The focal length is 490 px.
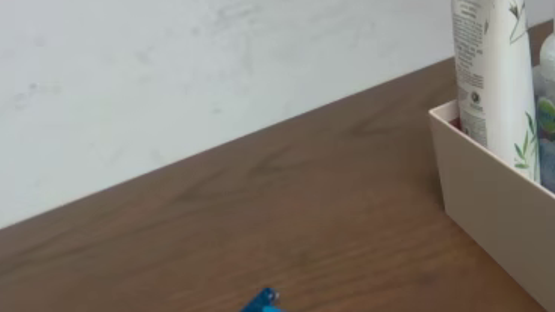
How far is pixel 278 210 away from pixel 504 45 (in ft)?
0.826

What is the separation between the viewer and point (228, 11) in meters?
0.568

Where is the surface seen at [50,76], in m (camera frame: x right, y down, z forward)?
(-0.250, -0.088, 0.560)

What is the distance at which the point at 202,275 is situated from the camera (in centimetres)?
41.1

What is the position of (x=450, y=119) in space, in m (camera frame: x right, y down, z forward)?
(0.124, -0.026, 0.344)

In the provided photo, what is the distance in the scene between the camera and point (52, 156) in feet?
1.953

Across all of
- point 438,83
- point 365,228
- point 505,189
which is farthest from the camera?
point 438,83

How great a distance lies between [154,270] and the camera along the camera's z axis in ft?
1.438

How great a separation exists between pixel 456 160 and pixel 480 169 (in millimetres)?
32

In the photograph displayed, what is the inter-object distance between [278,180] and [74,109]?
0.841 ft

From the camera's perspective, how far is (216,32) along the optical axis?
57.5 cm

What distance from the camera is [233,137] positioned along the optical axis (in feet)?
2.073

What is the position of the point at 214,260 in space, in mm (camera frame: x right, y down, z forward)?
(-53, 90, 423)

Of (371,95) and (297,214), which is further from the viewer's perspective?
(371,95)

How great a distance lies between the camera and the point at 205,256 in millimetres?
432

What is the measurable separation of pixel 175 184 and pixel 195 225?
0.346 ft

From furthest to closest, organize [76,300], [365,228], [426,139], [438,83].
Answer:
[438,83] > [426,139] > [76,300] > [365,228]

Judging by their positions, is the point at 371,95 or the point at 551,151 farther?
the point at 371,95

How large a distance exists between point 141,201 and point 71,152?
4.36 inches

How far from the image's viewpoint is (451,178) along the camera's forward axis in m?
0.343

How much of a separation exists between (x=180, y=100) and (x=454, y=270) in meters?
0.390

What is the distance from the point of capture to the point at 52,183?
0.609 m

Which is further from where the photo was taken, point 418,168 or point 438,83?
point 438,83
